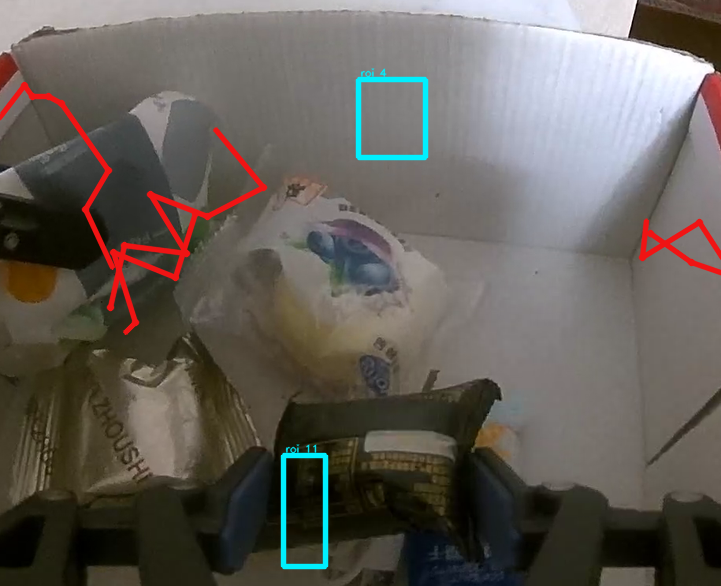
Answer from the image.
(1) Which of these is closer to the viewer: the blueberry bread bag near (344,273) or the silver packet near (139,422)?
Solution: the silver packet
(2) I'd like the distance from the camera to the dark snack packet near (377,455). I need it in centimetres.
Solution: 13.0 centimetres
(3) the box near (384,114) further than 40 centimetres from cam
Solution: no
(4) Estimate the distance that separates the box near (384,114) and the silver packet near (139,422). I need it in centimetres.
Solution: 13.9 centimetres
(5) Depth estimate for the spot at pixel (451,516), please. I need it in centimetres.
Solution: 12.1 centimetres
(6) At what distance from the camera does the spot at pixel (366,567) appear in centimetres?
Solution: 17.6 centimetres
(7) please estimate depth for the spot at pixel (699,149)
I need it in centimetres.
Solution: 17.4 centimetres
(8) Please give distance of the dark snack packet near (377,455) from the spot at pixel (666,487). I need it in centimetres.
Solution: 11.1 centimetres
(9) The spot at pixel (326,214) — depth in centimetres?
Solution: 20.7 centimetres
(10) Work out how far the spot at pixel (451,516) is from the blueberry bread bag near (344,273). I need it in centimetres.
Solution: 9.6 centimetres
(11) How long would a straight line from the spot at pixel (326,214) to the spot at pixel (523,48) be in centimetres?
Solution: 9.0 centimetres
